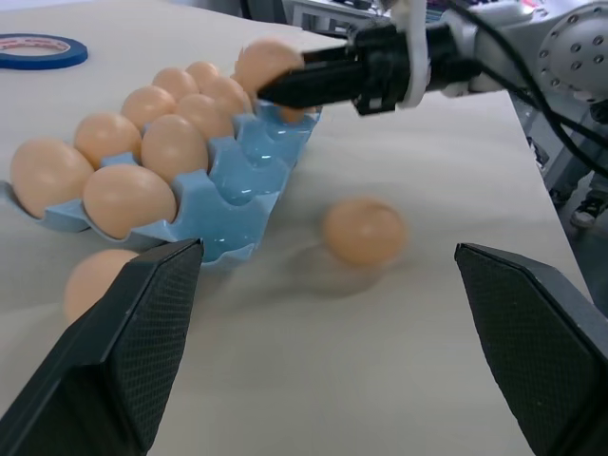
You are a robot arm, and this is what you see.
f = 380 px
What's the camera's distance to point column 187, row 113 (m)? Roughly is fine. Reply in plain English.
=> Point column 187, row 113 sits 0.25 m from the camera.
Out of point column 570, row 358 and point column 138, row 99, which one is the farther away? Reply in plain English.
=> Of point column 570, row 358 and point column 138, row 99, the one sitting further away is point column 138, row 99.
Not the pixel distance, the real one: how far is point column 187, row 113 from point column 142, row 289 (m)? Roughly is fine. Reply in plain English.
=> Point column 187, row 113 and point column 142, row 289 are 0.21 m apart.
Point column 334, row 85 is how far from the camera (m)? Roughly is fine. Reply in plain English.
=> The depth of point column 334, row 85 is 0.24 m.
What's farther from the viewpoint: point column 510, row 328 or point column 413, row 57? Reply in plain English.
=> Comparing how far point column 510, row 328 and point column 413, row 57 are from the camera, the farther is point column 413, row 57.
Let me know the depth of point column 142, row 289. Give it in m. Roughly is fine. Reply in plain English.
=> The range from the camera to point column 142, row 289 is 0.07 m.
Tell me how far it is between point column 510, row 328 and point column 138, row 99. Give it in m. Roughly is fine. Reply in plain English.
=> The distance from point column 510, row 328 to point column 138, row 99 is 0.26 m.
